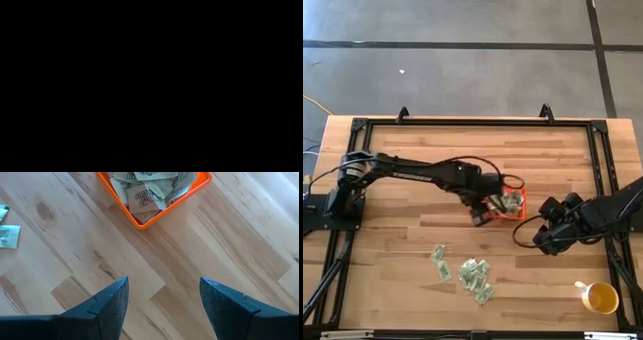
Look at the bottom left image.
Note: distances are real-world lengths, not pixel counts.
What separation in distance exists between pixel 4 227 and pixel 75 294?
0.144 m

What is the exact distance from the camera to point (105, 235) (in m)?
0.227

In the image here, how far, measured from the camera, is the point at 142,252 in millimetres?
228

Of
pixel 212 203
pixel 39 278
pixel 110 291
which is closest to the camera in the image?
pixel 110 291

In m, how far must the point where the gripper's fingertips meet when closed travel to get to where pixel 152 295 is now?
0.119

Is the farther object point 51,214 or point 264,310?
point 51,214

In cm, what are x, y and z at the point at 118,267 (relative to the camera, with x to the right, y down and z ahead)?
(-4.9, 1.6, 22.4)

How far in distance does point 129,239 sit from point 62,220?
0.342 ft

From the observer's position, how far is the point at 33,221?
22.4 centimetres

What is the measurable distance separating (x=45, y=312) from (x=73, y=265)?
0.248 ft

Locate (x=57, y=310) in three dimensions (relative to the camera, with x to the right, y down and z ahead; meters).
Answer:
(-0.134, 0.077, 0.214)

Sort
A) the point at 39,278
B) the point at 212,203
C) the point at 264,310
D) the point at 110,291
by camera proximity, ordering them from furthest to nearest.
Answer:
the point at 212,203
the point at 39,278
the point at 110,291
the point at 264,310

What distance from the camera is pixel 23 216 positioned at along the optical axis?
0.224 m

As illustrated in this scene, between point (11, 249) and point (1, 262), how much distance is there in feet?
0.070

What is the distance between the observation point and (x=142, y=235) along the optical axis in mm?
230

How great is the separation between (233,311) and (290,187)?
0.977 ft

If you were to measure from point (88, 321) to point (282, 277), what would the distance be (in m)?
0.290

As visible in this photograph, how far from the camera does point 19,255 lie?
0.218m

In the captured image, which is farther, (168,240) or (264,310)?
(168,240)

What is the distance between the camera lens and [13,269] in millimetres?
216

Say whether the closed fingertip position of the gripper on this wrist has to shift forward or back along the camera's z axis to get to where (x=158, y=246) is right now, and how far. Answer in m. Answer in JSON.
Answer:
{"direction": "forward", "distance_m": 0.120}

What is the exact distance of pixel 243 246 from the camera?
236 mm

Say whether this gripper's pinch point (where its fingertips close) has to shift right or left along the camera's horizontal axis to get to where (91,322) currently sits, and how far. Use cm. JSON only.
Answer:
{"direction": "left", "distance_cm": 3.2}

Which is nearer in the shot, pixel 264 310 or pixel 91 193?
pixel 264 310

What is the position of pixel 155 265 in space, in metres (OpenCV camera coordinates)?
(0.006, 0.013, 0.227)

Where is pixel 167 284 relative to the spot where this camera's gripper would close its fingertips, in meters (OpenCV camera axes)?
(0.013, 0.022, 0.116)

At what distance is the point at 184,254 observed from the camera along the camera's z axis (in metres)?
0.230
